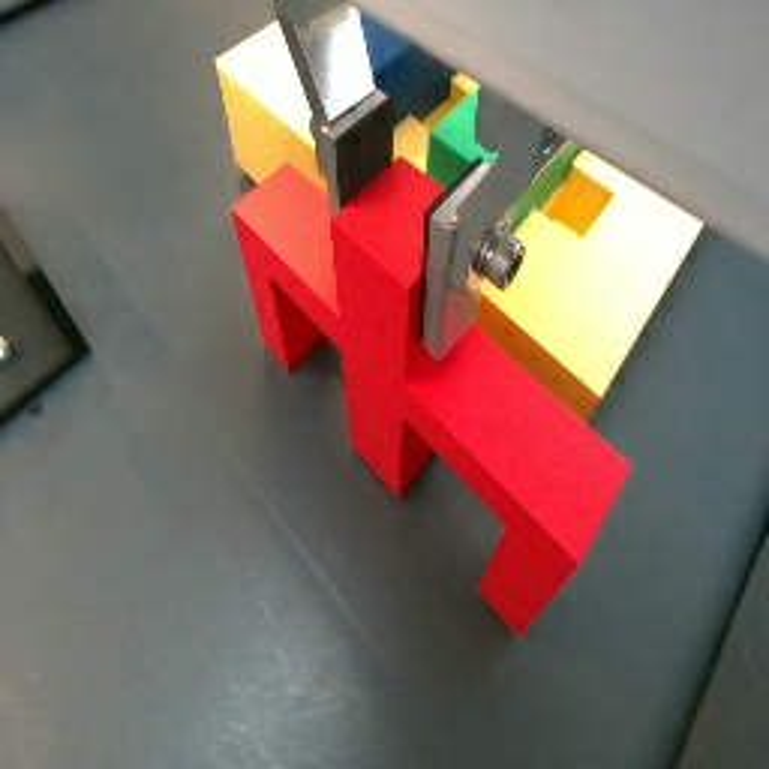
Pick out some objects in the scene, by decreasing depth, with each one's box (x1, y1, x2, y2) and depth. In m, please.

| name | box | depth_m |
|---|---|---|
| yellow block | [216, 21, 327, 189] | 0.235 |
| black metal plate | [0, 213, 87, 424] | 0.235 |
| yellow block | [394, 72, 478, 171] | 0.227 |
| blue block | [363, 15, 454, 120] | 0.225 |
| yellow block | [478, 153, 703, 418] | 0.196 |
| green block | [427, 90, 496, 186] | 0.180 |

